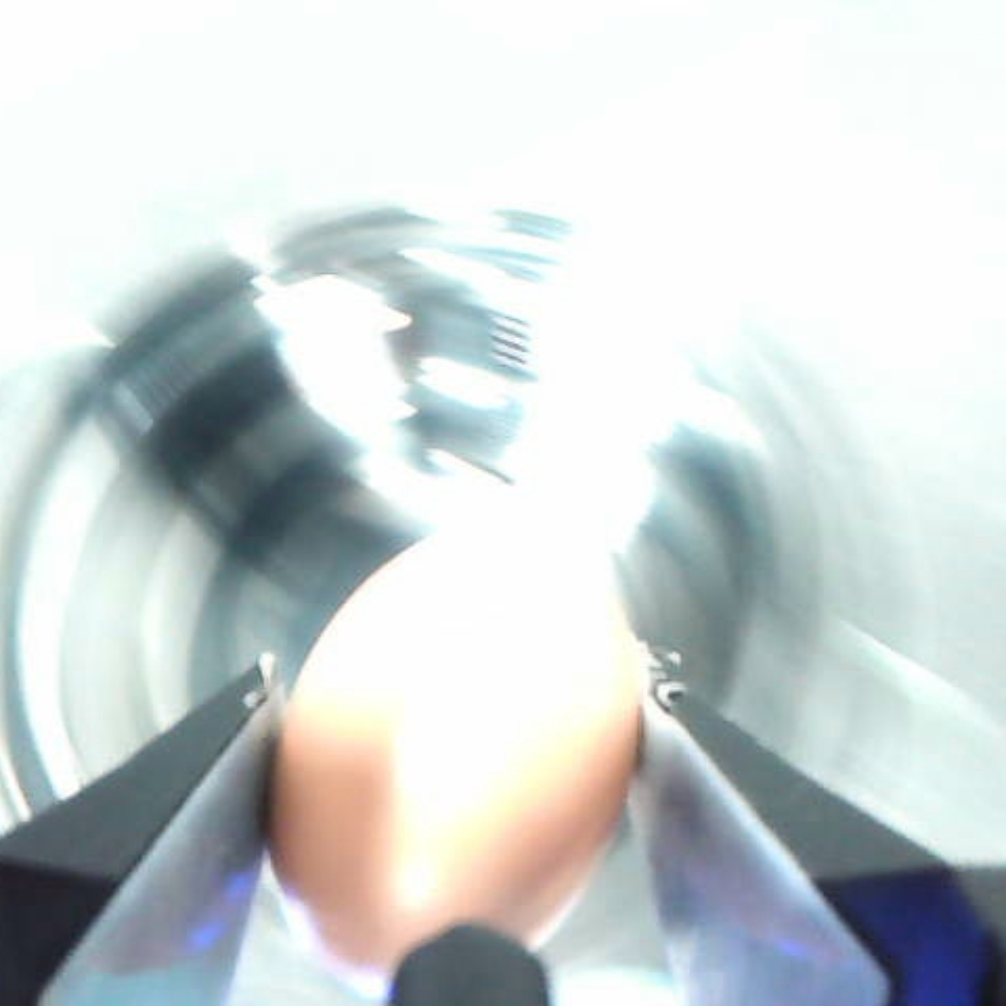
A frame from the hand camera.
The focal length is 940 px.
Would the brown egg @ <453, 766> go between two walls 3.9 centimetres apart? no
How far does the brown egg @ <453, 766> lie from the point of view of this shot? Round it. 0.13 metres
